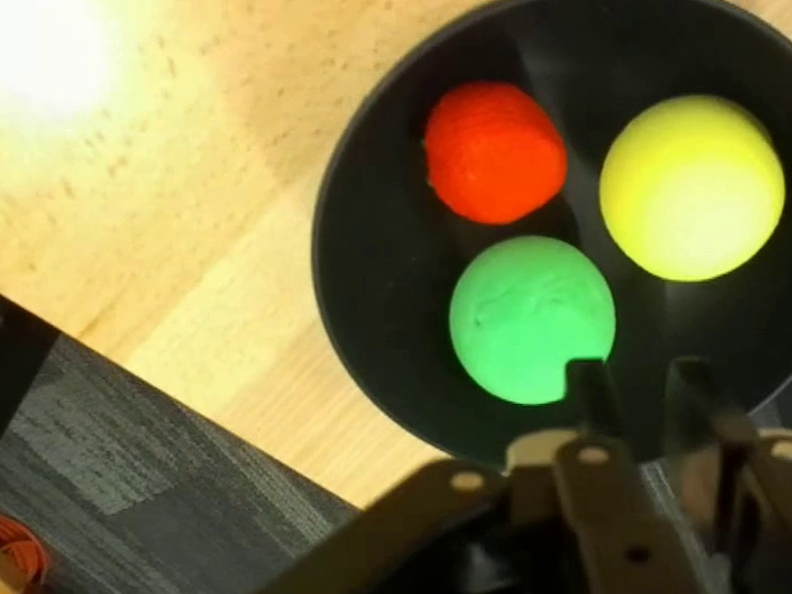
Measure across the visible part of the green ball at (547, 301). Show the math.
Physical size ~ 5.6 cm
Endpoints: (467, 372), (593, 263)
Apparent size = sqrt((593 - 467)**2 + (372 - 263)**2) = 167 px
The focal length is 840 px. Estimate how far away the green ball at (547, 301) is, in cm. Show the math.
Distance = focal length * physical size / apparent size = 840 * 5.6 / 167 = 28.2 cm
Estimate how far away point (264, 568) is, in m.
1.74
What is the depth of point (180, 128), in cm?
28.7
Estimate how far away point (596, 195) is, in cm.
31.2
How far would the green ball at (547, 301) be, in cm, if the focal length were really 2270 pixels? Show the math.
Distance = focal length * physical size / apparent size = 2270 * 5.6 / 167 = 76.1 cm
